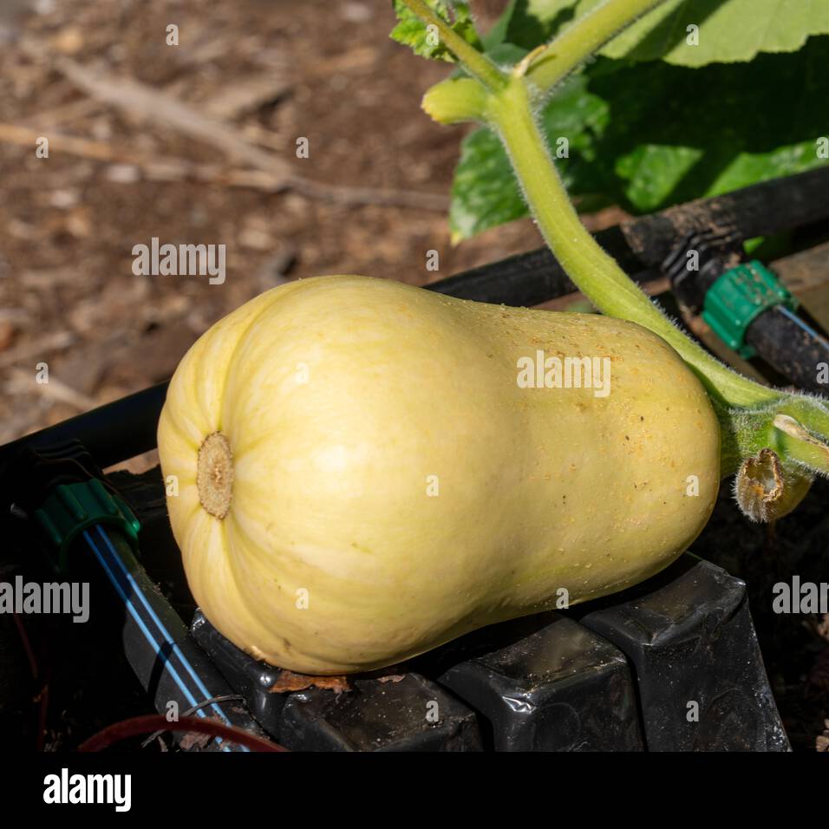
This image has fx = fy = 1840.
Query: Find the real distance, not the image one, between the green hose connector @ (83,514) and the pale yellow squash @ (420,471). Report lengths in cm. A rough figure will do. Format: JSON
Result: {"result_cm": 17}
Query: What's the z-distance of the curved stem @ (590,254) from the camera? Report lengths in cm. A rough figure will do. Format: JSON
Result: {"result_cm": 80}
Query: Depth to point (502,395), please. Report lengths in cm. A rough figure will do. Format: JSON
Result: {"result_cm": 66}
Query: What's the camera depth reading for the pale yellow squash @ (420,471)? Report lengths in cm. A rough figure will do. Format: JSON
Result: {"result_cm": 63}
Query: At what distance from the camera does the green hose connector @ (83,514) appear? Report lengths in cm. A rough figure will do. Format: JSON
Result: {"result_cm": 72}
